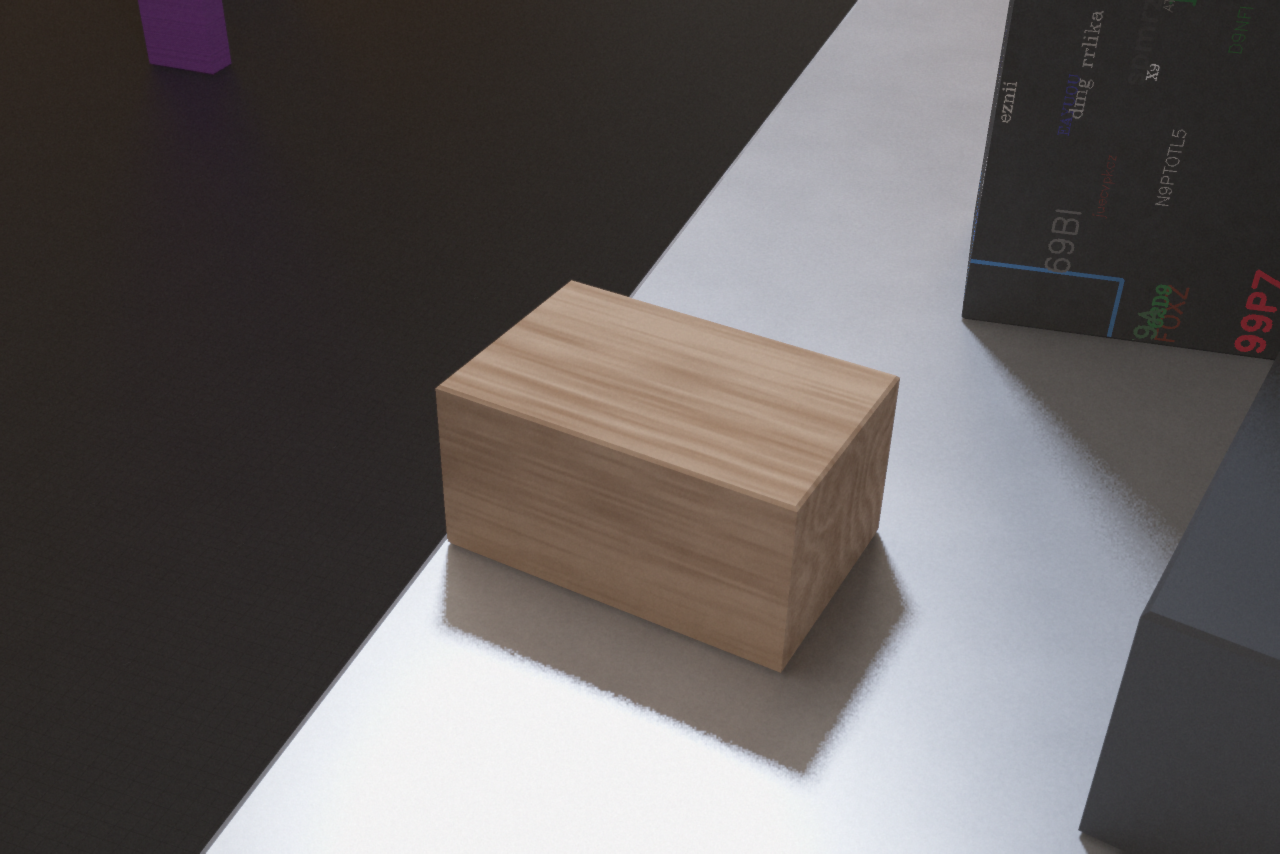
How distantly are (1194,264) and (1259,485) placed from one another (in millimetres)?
106

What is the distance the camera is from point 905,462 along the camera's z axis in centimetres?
26.0

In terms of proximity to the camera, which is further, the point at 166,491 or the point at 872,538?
the point at 166,491

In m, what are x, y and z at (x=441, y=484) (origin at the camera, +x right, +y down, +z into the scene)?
(-0.213, 0.062, 1.526)

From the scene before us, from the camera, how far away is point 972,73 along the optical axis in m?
0.422

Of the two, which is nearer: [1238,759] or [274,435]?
[1238,759]

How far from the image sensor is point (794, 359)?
22.8 centimetres

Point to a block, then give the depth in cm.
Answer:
(668, 466), 20.5 cm

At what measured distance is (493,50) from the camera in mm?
2611

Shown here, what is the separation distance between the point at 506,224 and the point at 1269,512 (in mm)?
1893

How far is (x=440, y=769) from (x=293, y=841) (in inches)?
0.86

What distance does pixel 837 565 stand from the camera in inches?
8.87

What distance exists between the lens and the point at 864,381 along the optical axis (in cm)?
22.3

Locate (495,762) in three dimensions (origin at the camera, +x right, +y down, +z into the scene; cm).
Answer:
(-2.0, 4.7, 19.9)

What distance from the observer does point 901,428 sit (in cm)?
26.9

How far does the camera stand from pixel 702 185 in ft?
7.058

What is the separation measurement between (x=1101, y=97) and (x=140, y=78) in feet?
8.067

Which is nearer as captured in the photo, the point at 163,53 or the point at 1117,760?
the point at 1117,760
